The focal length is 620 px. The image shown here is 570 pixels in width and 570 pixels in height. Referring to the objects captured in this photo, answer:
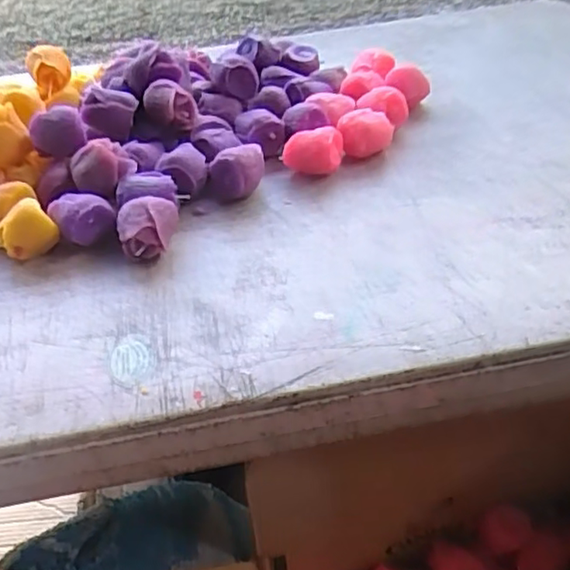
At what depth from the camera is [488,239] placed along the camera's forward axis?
41.8 cm

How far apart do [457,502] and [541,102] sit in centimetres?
37.2

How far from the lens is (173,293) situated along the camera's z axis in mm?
392

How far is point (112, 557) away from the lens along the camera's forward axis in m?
0.418

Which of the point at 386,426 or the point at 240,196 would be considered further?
the point at 240,196

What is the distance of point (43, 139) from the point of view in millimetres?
461

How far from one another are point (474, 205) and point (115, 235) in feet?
0.830

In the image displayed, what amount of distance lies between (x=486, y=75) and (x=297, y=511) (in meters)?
0.478

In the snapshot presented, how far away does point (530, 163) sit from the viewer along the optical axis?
0.494 metres

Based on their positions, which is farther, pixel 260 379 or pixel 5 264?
pixel 5 264

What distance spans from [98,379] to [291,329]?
0.113 m

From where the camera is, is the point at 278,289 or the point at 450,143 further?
the point at 450,143

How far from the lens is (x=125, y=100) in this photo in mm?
489

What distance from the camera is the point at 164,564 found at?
42.4cm

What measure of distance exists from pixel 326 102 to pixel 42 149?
0.234 meters

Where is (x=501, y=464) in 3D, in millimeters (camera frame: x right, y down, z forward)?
(168, 140, 479)

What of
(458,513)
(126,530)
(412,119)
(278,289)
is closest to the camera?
(278,289)

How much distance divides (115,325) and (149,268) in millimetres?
55

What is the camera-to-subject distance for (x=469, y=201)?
0.456 meters

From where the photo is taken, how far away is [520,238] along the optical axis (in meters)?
0.414

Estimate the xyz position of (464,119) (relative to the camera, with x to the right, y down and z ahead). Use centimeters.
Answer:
(16.0, -14.7, 57.0)

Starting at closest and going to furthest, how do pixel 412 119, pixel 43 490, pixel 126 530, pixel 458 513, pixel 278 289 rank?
1. pixel 43 490
2. pixel 278 289
3. pixel 126 530
4. pixel 458 513
5. pixel 412 119

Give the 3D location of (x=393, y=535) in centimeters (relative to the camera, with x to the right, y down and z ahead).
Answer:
(9.0, 20.7, 50.2)
